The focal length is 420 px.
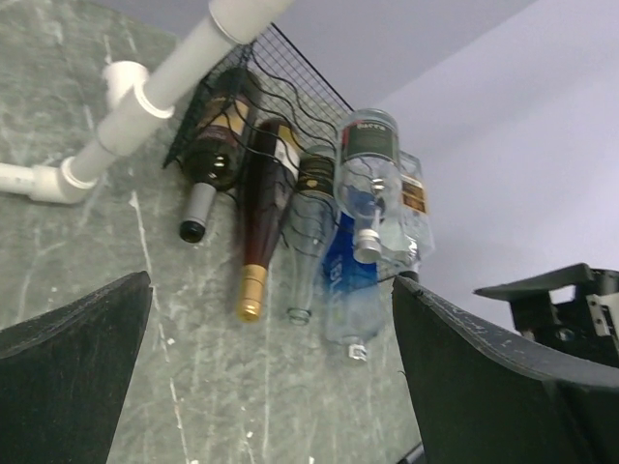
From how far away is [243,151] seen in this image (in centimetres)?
53.5

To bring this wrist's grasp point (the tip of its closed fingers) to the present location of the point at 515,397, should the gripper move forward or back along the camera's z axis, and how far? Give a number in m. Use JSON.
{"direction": "back", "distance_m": 0.077}

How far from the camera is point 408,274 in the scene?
576 mm

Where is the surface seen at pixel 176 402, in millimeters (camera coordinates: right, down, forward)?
(-136, 175, 418)

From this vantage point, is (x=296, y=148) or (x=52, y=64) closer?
(x=52, y=64)

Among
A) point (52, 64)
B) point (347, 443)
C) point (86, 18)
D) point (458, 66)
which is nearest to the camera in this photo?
point (52, 64)

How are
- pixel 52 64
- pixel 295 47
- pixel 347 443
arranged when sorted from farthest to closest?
pixel 295 47, pixel 347 443, pixel 52 64

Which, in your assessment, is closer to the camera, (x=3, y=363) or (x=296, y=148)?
(x=3, y=363)

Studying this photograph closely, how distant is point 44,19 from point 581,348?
0.718 meters

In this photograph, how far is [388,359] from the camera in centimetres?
74.4

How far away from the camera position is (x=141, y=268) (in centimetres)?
44.3

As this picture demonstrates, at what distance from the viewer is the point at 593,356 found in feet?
1.543

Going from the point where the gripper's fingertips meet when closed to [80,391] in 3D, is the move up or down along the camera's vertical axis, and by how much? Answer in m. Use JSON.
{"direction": "down", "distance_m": 0.020}

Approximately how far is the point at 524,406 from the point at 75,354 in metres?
0.093

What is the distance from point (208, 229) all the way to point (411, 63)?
2.009 ft

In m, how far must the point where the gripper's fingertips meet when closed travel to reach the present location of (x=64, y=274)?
0.317

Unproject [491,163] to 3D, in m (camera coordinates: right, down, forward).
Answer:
(0.365, -0.137, 0.858)

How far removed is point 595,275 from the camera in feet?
1.640

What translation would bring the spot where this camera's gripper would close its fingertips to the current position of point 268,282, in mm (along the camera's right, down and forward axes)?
(-44, 53, 435)

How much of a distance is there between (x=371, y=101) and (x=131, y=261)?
74.4 cm

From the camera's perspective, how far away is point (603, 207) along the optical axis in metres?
0.746

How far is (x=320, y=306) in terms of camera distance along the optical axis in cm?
65.2

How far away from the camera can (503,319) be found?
33.00 inches

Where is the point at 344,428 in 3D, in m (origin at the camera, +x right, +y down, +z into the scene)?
(0.050, 0.280, 0.594)

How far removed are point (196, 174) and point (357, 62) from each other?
0.503 metres

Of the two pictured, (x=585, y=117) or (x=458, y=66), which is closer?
(x=585, y=117)

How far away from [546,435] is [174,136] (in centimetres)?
55.5
